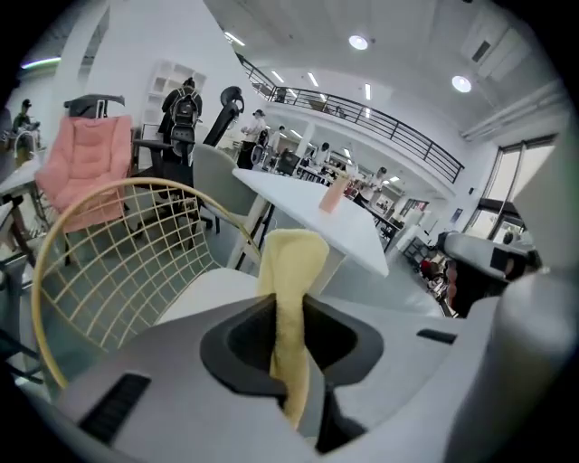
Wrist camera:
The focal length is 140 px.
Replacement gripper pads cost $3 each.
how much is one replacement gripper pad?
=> $3
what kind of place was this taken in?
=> A large indoor workspace
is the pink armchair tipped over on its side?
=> No, the pink armchair is standing upright.
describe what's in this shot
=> A gripper holds a yellow cloth in front of a gold wire-back chair and a white table, with a pink armchair and an upper level with black railings behind.
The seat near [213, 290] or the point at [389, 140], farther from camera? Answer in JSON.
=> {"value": "point at [389, 140]"}
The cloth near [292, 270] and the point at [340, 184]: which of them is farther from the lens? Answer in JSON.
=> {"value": "point at [340, 184]"}
